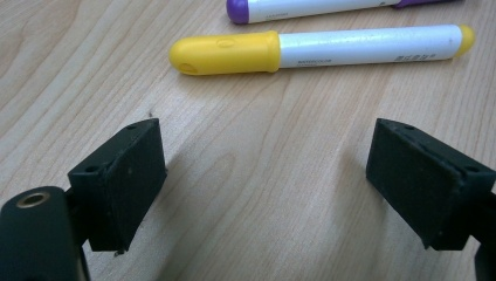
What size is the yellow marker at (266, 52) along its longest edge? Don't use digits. one hundred thirty-three millimetres
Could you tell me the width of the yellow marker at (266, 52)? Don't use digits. fourteen millimetres
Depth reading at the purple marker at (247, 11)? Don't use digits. one hundred twenty-one millimetres
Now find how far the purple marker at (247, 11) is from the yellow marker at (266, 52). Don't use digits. thirty-one millimetres
